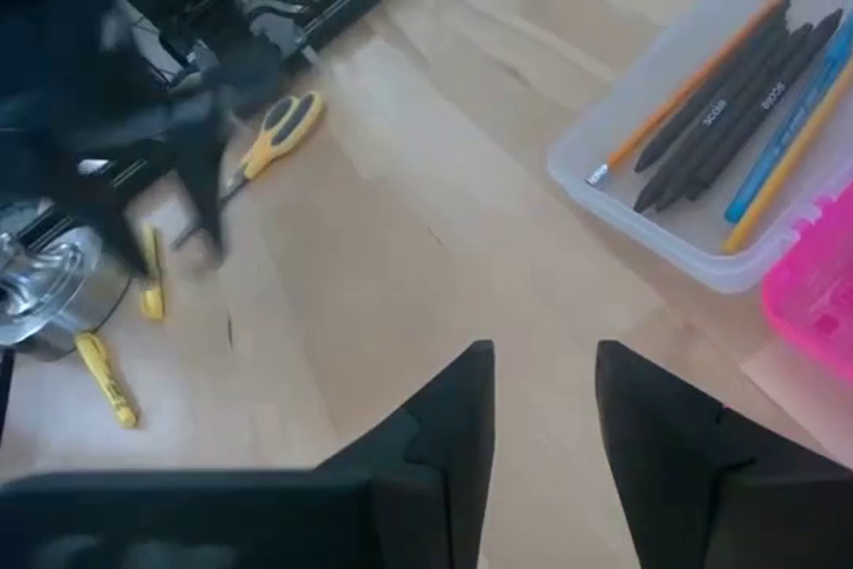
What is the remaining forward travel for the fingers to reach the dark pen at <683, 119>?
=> About 21.5 centimetres along the axis.
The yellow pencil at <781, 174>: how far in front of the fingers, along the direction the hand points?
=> Around 16.2 centimetres forward.
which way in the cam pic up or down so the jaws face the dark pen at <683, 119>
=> That's a move up.
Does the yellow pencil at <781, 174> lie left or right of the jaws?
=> Right, that's it.
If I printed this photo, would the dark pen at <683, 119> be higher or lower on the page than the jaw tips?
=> In the photo, the dark pen at <683, 119> appears higher than the jaw tips.
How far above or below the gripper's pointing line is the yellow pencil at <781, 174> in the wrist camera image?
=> Just 1.8 centimetres up.
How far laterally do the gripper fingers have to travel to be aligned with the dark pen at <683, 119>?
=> Approximately 9.3 centimetres right.
